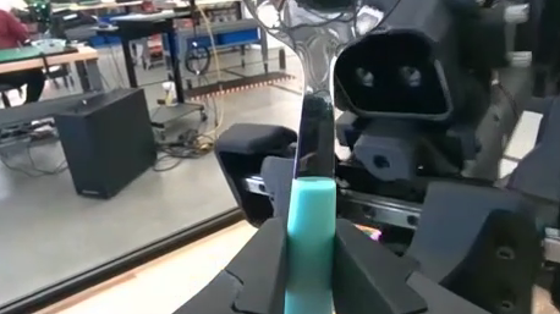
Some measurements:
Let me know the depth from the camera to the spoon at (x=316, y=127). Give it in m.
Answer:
The z-distance from the camera to the spoon at (x=316, y=127) is 0.11 m.
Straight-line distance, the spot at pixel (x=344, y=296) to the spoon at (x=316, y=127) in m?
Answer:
The Euclidean distance from the spot at pixel (x=344, y=296) to the spoon at (x=316, y=127) measures 0.04 m.
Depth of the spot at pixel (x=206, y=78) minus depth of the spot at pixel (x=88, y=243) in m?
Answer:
The difference in camera distance, the spot at pixel (x=206, y=78) minus the spot at pixel (x=88, y=243), is 2.30 m.
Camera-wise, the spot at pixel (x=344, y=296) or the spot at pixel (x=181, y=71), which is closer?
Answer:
In this photo, of the spot at pixel (x=344, y=296) and the spot at pixel (x=181, y=71), the one closer to the camera is the spot at pixel (x=344, y=296).
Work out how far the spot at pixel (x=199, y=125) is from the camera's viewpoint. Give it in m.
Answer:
In this image, the depth of the spot at pixel (x=199, y=125) is roughly 3.81 m.
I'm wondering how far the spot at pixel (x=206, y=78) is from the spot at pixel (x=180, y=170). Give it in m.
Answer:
The distance separating the spot at pixel (x=180, y=170) and the spot at pixel (x=206, y=78) is roughly 1.78 m.
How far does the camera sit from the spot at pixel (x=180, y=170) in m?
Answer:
Along the camera's viewing axis, the spot at pixel (x=180, y=170) is 2.98 m out.
